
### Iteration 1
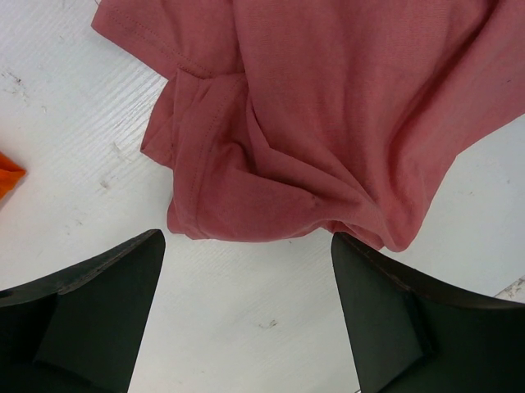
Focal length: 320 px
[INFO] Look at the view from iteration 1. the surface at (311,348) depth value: 12.4 inches

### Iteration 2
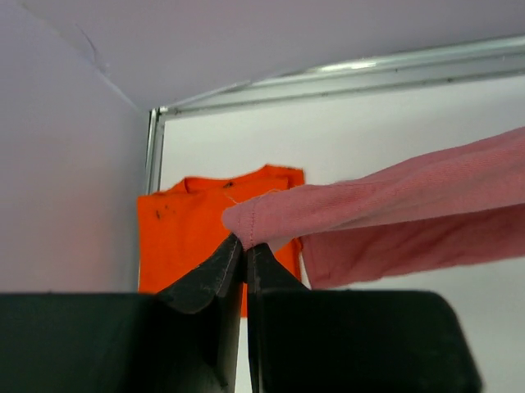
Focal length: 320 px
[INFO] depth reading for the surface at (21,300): 1.3 inches

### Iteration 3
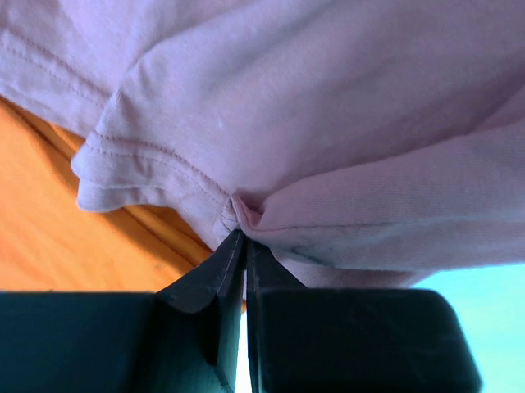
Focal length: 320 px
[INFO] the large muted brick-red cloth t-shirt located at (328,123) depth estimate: 4.3 inches
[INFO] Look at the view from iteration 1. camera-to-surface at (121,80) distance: 8.5 inches
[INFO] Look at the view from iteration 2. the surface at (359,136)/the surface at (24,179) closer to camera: The surface at (24,179)

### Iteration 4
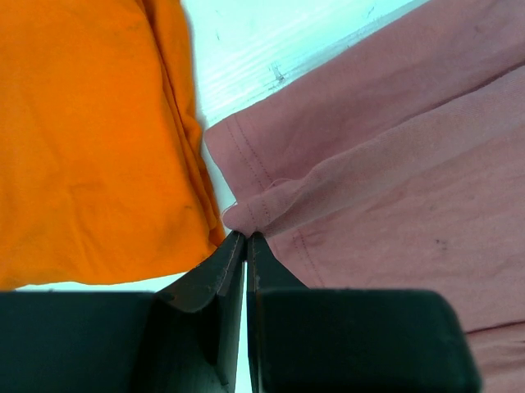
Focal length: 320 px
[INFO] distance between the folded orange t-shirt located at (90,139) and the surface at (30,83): 1.8 inches
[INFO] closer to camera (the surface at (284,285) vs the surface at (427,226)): The surface at (284,285)
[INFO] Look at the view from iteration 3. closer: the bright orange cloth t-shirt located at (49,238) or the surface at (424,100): The surface at (424,100)
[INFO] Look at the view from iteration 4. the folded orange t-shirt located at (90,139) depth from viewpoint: 8.0 inches
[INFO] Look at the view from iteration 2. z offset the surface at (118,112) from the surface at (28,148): 6.6 inches
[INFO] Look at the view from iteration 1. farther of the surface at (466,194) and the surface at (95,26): The surface at (466,194)
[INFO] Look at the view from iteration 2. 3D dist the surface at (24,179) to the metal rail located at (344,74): 19.1 inches
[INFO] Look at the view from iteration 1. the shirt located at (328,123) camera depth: 8.0 inches
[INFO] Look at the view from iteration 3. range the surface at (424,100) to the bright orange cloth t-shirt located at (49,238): 9.2 inches
